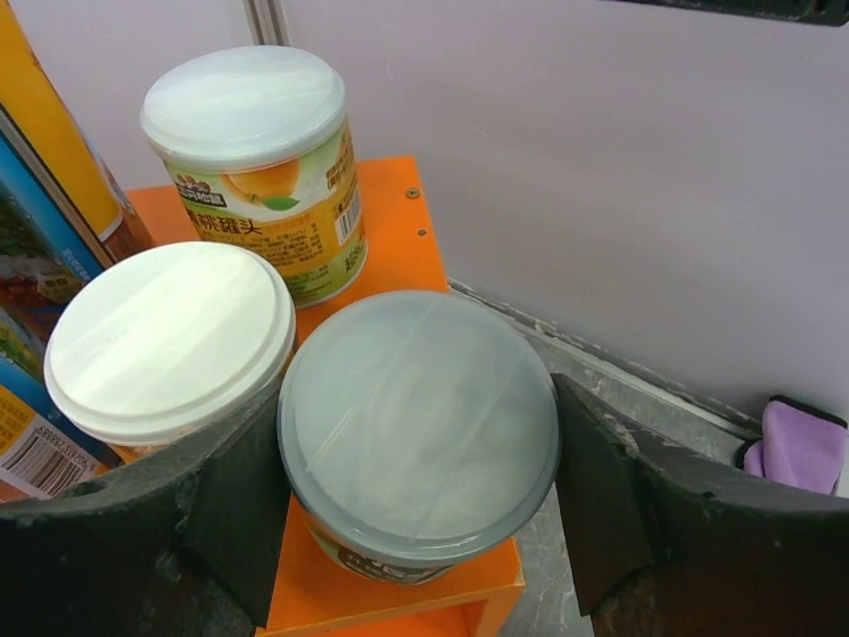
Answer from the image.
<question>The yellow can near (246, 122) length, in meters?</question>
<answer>0.109 meters</answer>
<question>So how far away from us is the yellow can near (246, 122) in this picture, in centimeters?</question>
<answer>17.8 centimeters</answer>
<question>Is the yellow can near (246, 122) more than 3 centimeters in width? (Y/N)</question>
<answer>Y</answer>
